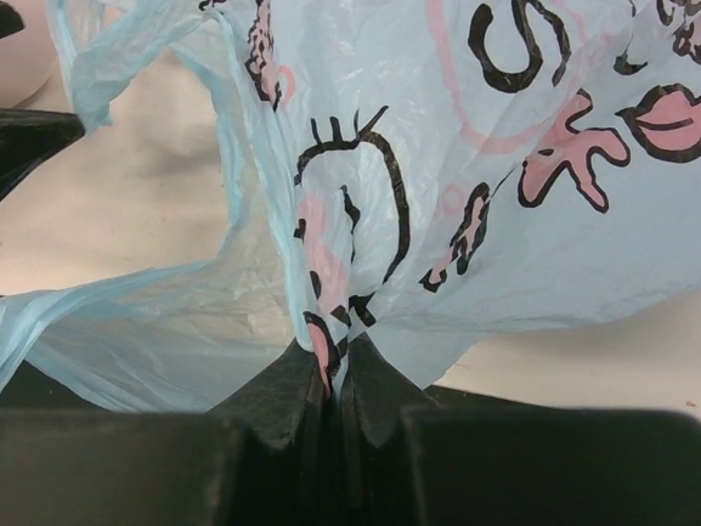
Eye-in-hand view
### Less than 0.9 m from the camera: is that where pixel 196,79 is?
Yes.

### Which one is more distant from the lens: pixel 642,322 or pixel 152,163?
Pixel 152,163.

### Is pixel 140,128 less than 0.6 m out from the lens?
Yes.

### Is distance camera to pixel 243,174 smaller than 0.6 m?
Yes.

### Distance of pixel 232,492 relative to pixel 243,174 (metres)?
0.338 m.

